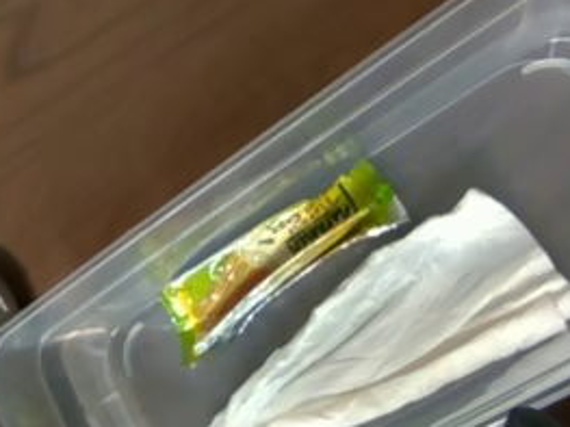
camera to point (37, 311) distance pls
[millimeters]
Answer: around 307 millimeters
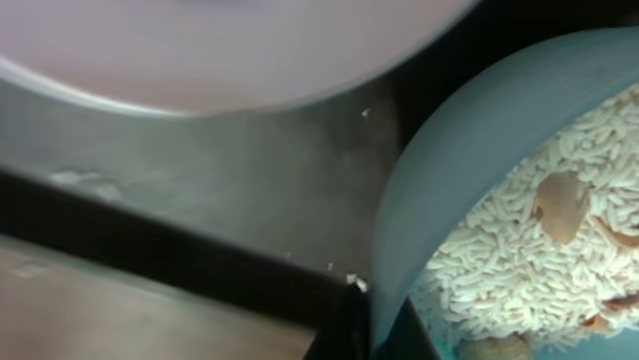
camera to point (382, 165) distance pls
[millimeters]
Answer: around 147 millimeters
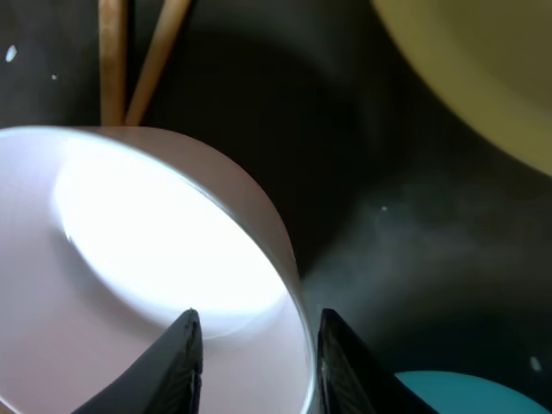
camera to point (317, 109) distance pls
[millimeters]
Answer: around 111 millimeters
